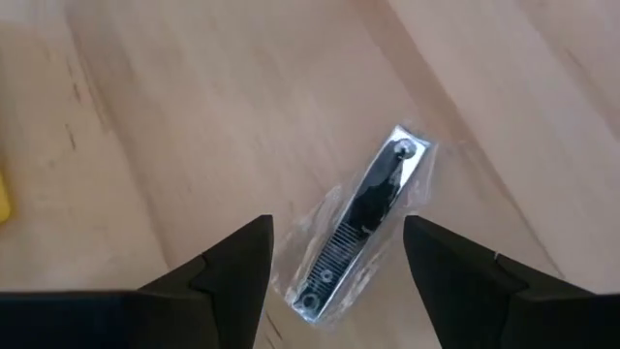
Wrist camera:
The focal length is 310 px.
The fingertips would draw level with the small silver-and-black nail clipper @ 363,228 after a forward move of 0.9 cm.
The horizontal offset in the image from the tool tip to the small silver-and-black nail clipper @ 363,228 is 0.9 cm right.
